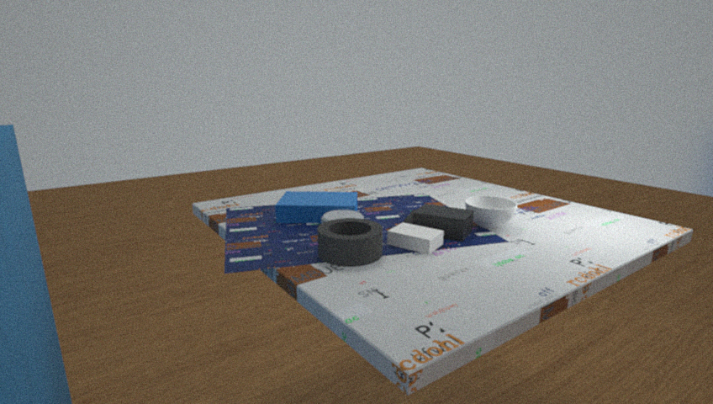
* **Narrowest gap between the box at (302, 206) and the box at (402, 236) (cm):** 12
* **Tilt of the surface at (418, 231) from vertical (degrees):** 90
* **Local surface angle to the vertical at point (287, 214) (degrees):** 0
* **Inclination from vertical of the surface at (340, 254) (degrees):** 0
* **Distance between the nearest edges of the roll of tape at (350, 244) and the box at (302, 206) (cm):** 11
